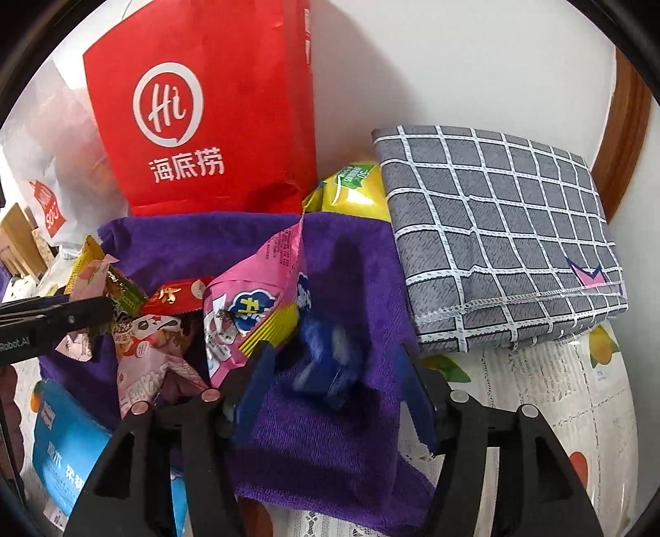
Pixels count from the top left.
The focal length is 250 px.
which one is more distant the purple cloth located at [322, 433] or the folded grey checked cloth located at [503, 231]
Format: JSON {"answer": "folded grey checked cloth"}
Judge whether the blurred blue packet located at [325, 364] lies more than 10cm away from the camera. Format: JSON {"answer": true}
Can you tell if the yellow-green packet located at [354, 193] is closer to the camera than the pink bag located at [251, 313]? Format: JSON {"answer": false}
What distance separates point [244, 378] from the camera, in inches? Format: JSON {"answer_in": 3.2}
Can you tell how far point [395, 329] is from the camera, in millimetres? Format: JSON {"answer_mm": 143}
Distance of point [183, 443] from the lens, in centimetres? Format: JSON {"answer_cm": 5.1}
